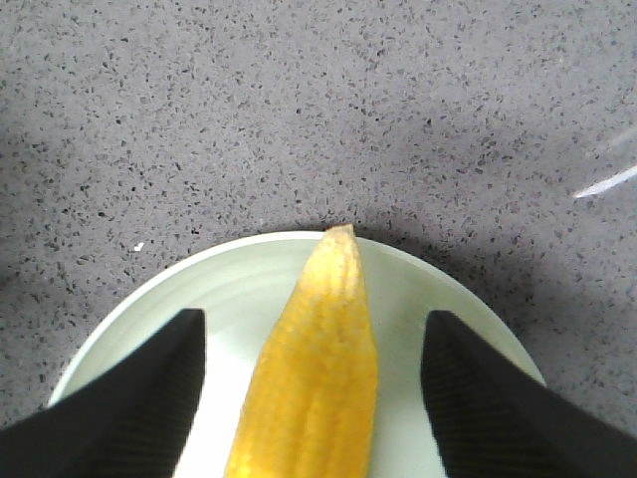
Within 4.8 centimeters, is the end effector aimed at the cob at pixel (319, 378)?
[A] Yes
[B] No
A

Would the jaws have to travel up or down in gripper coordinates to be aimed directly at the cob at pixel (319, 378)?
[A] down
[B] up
A

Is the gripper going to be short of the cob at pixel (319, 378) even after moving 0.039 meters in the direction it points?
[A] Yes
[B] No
B

